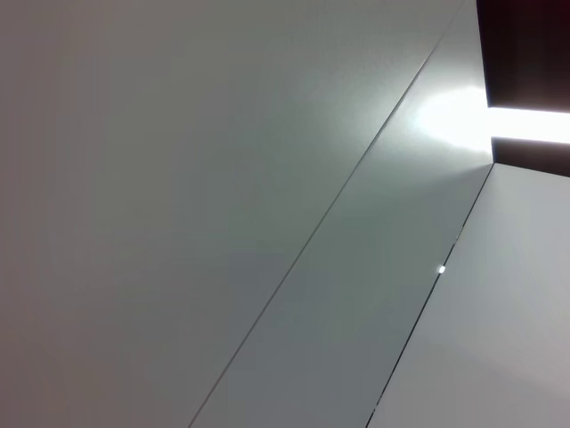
**Question:** What's the extra depth of point 561,21 beyond point 415,32? Round it.
**Answer:** 61 inches.

**Question:** Point 173,371 and point 375,78: which is further from the camera?
**Answer:** Point 375,78.

**Question:** What's the z-distance of point 371,137 from the camera? Round it.
**Answer:** 27 inches.

**Question:** how far away is point 130,366 from the camera in this shot
Round it.
**Answer:** 18 inches.

**Question:** Depth estimate for point 475,353, please. Round it.
**Answer:** 35 inches.

